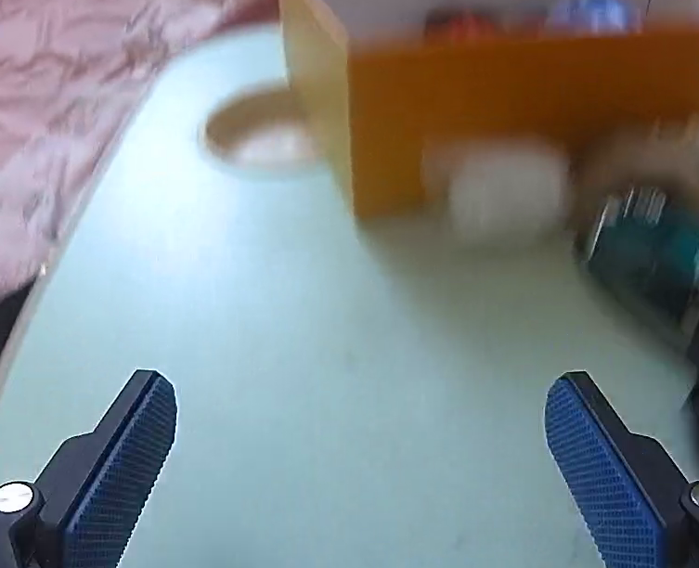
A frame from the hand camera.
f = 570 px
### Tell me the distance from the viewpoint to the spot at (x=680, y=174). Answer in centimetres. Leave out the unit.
15

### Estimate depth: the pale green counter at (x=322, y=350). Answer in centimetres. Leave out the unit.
16

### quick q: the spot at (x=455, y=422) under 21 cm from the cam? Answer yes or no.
Yes.

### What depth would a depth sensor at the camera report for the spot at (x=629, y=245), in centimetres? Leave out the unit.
15

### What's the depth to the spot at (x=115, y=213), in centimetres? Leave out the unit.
21

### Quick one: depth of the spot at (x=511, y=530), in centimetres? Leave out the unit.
12

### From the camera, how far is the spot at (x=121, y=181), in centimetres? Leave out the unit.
22

